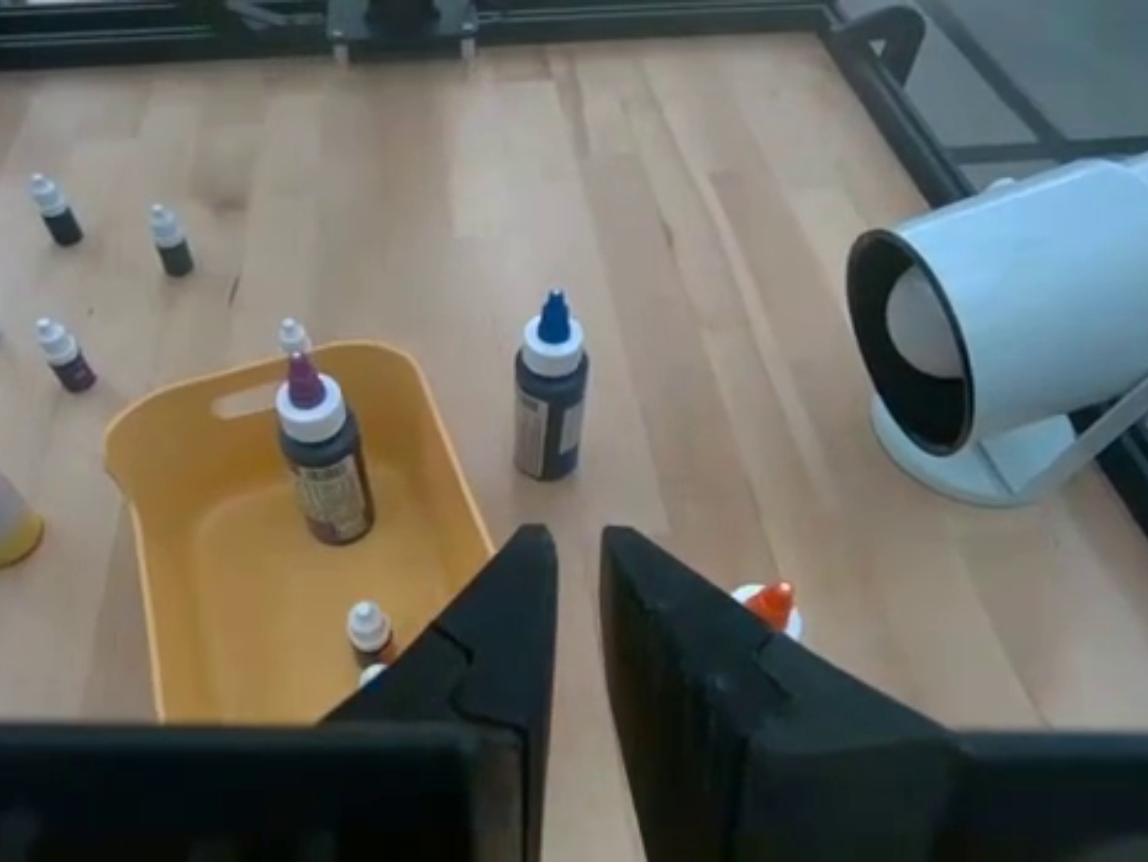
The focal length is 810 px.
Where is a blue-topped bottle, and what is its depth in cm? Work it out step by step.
Position in the image: (551, 359)
Endpoints: (517, 385), (583, 385)
Span in pixels = 583 - 517 = 66 px
Physical span ≈ 3.1 cm
Depth = focal length · physical span / span in pixels = 810 · 3.1 / 66 = 38.0 cm
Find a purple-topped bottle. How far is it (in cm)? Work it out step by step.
Position in the image: (319, 433)
Endpoints: (287, 458), (358, 436)
Span in pixels = √((358 - 287)² + (458 - 436)²) = 74 px
Physical span ≈ 3.1 cm
Depth = focal length · physical span / span in pixels = 810 · 3.1 / 74 = 33.9 cm
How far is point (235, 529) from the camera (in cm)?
40.6
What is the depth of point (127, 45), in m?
0.668
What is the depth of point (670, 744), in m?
0.077
